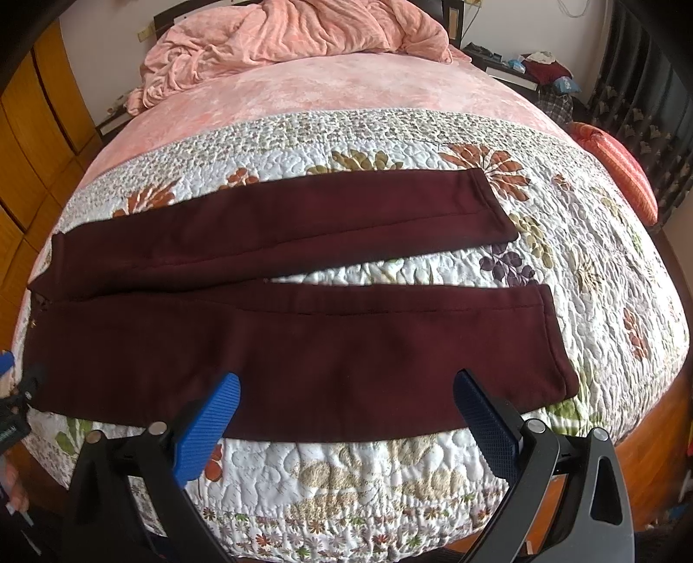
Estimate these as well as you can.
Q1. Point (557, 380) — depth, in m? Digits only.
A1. 0.193

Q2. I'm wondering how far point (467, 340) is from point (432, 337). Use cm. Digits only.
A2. 3.4

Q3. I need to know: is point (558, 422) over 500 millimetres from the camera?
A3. No.

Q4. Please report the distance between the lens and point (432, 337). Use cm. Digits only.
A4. 22.9

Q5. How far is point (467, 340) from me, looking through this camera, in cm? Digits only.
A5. 22.4

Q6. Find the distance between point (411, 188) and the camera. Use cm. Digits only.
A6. 31.9

